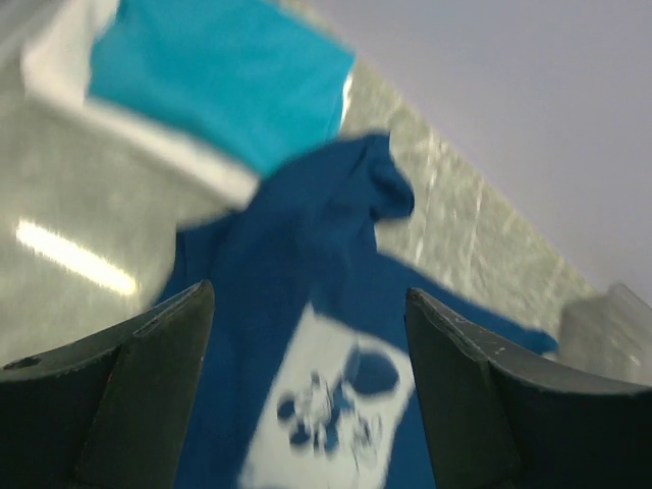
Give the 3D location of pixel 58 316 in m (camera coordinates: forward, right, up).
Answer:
(0.318, -0.215, -0.056)

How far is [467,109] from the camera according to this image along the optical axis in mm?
549

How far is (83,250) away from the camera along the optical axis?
0.335 meters

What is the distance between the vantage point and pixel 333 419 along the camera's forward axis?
430 mm

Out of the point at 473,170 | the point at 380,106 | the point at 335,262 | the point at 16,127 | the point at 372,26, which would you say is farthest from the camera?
the point at 473,170

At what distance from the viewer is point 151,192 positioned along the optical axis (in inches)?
14.60

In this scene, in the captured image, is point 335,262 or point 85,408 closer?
point 85,408

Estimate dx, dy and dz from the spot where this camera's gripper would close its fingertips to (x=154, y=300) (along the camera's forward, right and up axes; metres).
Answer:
(0.208, -0.147, -0.030)

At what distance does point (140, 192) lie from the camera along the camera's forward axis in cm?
36.6

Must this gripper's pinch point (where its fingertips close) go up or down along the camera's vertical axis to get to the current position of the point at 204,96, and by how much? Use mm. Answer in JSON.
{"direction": "up", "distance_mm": 153}

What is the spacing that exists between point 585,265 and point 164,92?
0.751 meters

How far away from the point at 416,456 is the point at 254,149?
1.325 ft

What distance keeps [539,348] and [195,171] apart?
0.578 m

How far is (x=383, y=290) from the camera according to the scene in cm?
48.8

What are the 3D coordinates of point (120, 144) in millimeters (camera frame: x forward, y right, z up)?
(363, -187, 94)

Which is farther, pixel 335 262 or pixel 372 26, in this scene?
pixel 372 26

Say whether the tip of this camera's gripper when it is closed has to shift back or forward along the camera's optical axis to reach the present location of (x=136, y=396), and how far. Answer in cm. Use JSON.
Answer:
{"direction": "back", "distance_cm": 6.0}

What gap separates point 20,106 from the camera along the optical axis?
32.8cm

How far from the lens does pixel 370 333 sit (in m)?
0.471

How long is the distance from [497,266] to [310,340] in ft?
1.156

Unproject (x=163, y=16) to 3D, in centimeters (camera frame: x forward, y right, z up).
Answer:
(35.1, -14.3, 20.5)

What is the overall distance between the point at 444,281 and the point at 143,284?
1.265ft

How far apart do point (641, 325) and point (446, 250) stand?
1.321 ft

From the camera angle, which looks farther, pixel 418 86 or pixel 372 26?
pixel 418 86

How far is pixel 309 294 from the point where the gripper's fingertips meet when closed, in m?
0.284

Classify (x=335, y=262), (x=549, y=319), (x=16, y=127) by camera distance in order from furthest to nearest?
(x=549, y=319)
(x=335, y=262)
(x=16, y=127)

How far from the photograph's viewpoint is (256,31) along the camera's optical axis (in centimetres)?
40.5
